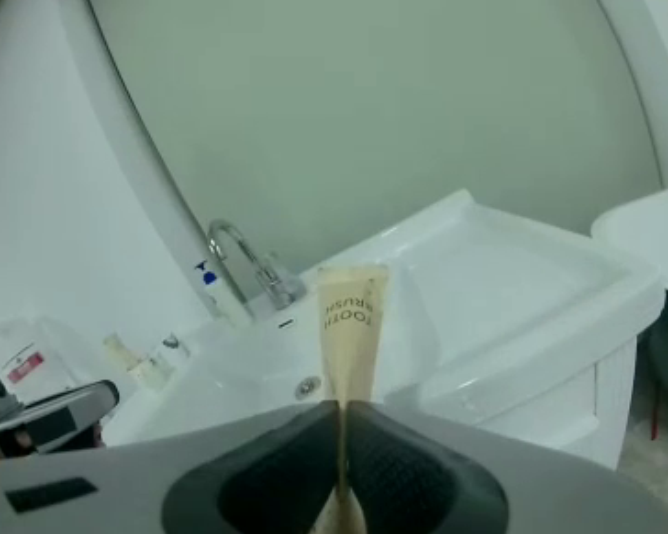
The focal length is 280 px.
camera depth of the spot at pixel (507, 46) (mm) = 568
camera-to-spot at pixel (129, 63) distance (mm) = 701
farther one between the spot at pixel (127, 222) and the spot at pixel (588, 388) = spot at pixel (127, 222)
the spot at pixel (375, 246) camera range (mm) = 653
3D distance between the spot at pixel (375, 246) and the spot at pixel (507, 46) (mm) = 696
